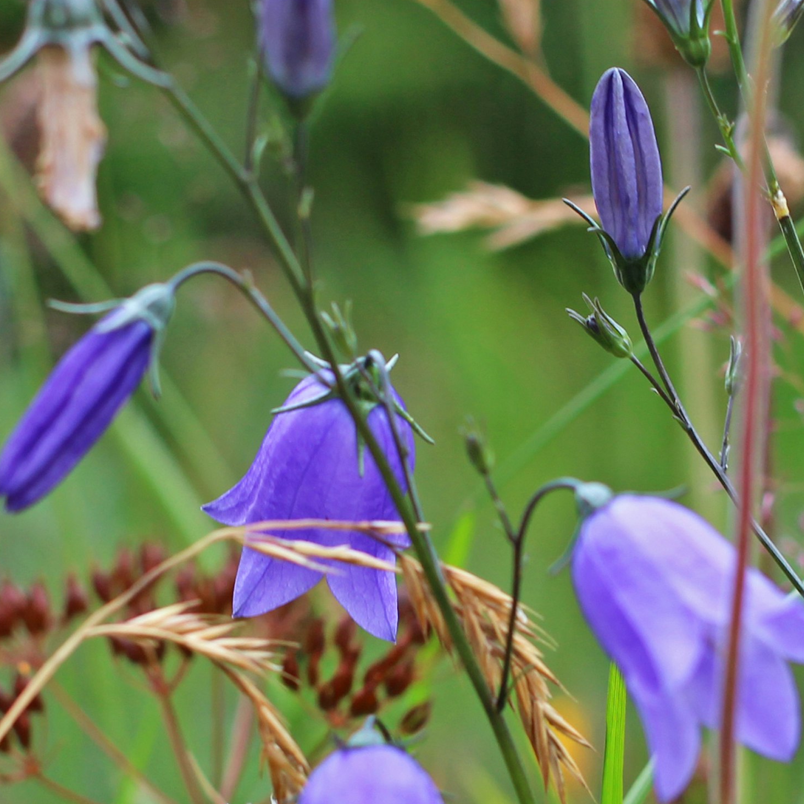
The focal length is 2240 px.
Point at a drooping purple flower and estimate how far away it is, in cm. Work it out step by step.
Pixel: (688, 627)
Opposite edges: (593, 510), (793, 752)
Size in pixels = sqrt((793 - 593)**2 + (752 - 510)**2) = 314 px
Real size ~ 2.1 cm
Depth = focal length * real size / size in pixels = 2240 * 2.1 / 314 = 15.0 cm
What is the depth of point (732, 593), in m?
0.149
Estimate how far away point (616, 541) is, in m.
0.155
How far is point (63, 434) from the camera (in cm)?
15.8
